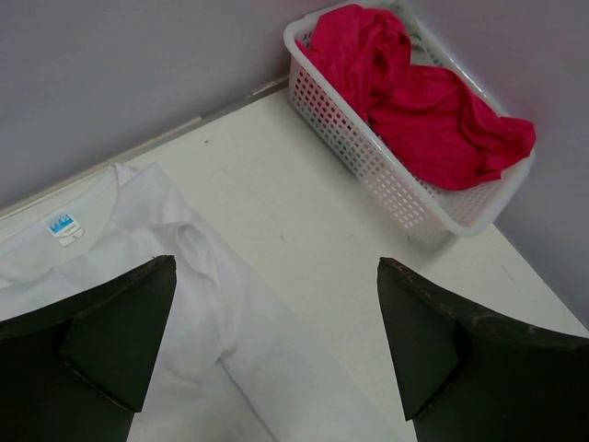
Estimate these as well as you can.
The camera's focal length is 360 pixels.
Where would the basket seen at (x=433, y=214) land, bottom or top, once the image is given a quarter-turn counterclockwise?
Top
Of the two sideways gaps around the basket seen at (x=433, y=214), is the gap to the left border the larger one?
Yes
